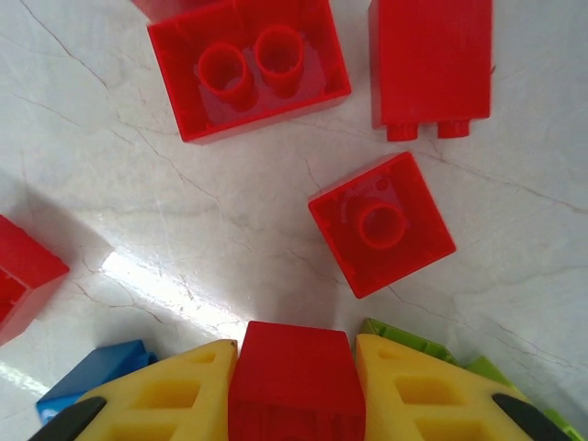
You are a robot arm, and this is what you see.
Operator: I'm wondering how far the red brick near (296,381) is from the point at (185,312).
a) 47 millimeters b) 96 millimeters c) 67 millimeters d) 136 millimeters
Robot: c)
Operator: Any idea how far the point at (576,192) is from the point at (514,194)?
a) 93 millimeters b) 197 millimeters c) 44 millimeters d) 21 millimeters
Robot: d)
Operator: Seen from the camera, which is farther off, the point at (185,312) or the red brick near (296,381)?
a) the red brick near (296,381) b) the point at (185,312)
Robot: b)
